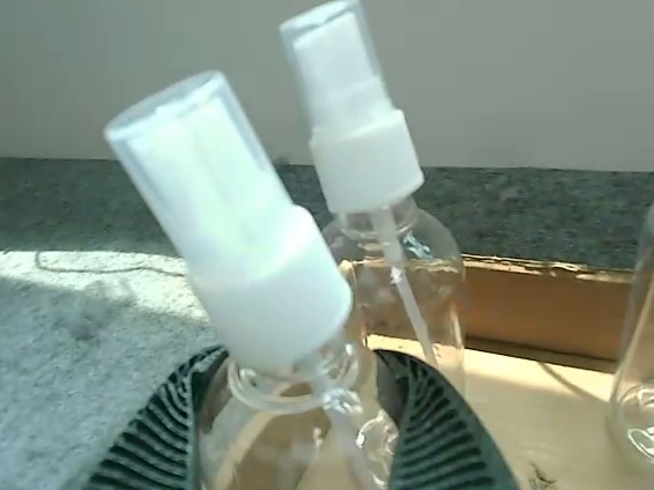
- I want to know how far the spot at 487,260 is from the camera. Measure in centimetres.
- 19.7cm.
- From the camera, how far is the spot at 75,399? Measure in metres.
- 0.231m.
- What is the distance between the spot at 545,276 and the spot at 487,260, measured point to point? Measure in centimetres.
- 2.1cm.
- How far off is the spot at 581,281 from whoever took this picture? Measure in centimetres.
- 18.3cm.
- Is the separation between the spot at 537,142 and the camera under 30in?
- Yes.
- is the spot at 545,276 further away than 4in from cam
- Yes.
